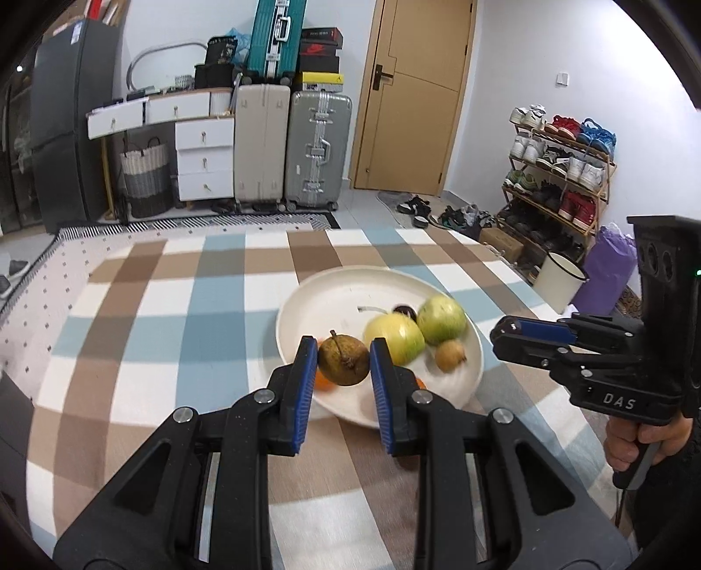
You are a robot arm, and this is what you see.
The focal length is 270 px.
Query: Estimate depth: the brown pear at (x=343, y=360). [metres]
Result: 0.121 m.
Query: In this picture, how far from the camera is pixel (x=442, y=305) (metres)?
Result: 0.243 m.
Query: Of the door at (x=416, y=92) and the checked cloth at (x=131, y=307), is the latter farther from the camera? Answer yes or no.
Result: No.
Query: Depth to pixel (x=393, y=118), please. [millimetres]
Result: 1868 mm.
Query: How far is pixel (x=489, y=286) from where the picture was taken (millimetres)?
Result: 379 mm.
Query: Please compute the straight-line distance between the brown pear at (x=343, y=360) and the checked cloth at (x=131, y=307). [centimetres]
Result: 27.3 cm.
